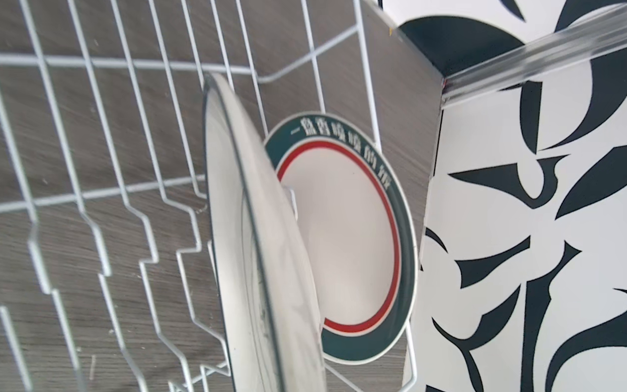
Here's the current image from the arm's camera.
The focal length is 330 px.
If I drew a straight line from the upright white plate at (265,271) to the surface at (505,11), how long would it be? Around 53.3 cm, point to point.
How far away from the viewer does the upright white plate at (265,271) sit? It's 7.3 cm away.
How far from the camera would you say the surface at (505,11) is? About 46.5 cm from the camera.
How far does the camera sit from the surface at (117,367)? Roughly 24.4 cm from the viewpoint.
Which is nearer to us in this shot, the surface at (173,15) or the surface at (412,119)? The surface at (173,15) is in front.
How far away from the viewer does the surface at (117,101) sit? It's roughly 26.4 cm from the lens.
